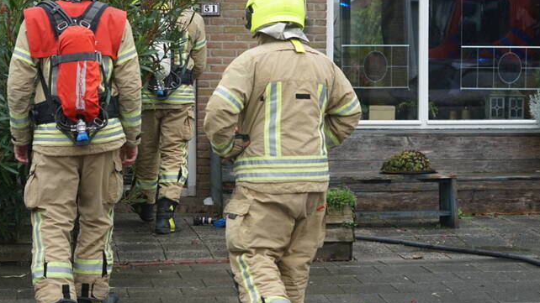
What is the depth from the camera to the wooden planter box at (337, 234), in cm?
819.5
